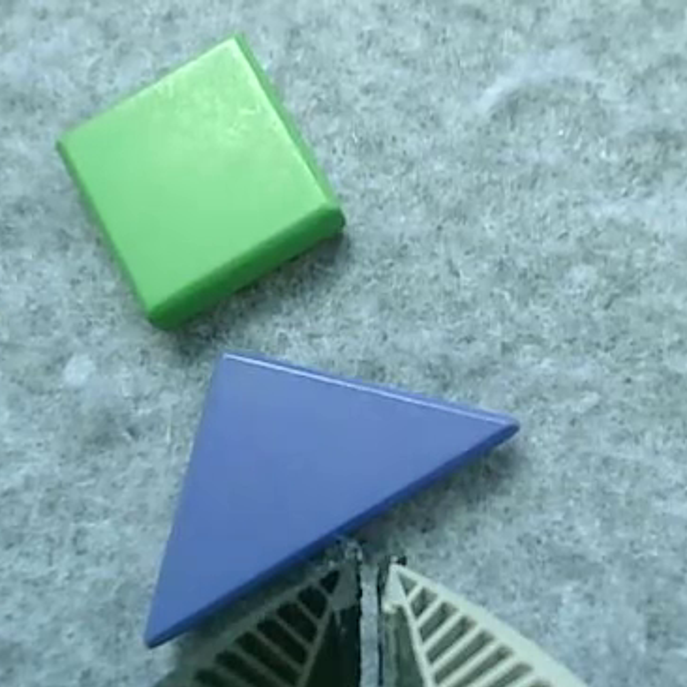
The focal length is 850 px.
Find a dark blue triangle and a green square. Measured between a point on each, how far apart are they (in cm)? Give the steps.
Dark blue triangle: pixel (303, 477), depth: about 12.7 cm
Green square: pixel (201, 177), depth: about 13.4 cm
Offset in the image plane: about 5.0 cm
Depth offset = 13.4 - 12.7 = 0.7 cm
Straight-line distance = sqrt(offset in the image plane^2 + depth offset^2) = sqrt(5.0^2 + 0.7^2) = 5.0 cm
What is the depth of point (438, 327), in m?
0.14
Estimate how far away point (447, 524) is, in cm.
13.4
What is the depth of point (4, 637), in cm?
13.8
